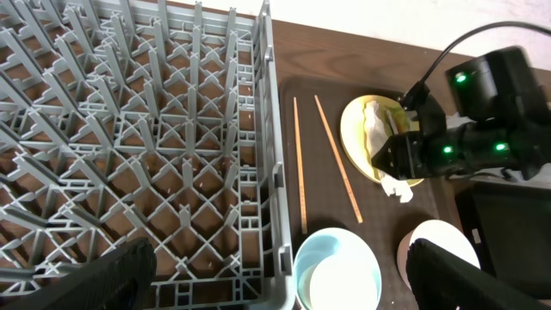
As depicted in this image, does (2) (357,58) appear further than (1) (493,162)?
Yes

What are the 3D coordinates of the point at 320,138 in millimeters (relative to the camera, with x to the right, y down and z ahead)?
(74, -30, 484)

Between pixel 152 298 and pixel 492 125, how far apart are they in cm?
42.2

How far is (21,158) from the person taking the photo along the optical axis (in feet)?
0.889

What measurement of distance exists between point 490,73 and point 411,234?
0.784ft

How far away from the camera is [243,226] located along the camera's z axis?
379mm

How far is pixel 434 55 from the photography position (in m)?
0.679

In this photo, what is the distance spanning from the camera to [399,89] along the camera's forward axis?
1.947 feet

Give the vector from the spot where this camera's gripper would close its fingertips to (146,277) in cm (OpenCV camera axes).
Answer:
(-4.6, 1.0, 0.4)

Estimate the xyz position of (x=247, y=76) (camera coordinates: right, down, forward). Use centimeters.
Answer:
(-5.2, -13.7, 48.5)

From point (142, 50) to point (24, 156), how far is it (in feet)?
0.815

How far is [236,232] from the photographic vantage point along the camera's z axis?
0.369 m

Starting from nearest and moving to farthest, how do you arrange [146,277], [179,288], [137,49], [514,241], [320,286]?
[146,277]
[320,286]
[179,288]
[137,49]
[514,241]

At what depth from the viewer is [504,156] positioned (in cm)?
29.0

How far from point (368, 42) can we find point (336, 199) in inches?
15.57

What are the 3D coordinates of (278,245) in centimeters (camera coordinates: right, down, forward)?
(0.1, 10.0, 31.0)

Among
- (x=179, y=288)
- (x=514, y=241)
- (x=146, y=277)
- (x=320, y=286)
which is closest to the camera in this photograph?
(x=146, y=277)

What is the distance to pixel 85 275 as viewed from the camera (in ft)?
0.227

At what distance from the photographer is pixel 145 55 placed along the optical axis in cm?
45.5

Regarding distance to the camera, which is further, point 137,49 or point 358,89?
point 358,89

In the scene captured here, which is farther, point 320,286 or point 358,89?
point 358,89

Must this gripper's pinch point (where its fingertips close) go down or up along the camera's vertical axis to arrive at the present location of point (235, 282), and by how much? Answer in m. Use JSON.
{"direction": "down", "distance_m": 0.123}

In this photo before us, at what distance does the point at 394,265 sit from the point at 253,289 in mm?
221

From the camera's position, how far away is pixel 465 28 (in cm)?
63.7

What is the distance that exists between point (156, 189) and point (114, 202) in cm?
5.1

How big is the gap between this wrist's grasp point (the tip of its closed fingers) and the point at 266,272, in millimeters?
282

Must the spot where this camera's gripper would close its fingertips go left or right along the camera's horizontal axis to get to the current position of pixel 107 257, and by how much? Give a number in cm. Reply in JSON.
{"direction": "left", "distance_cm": 4.8}
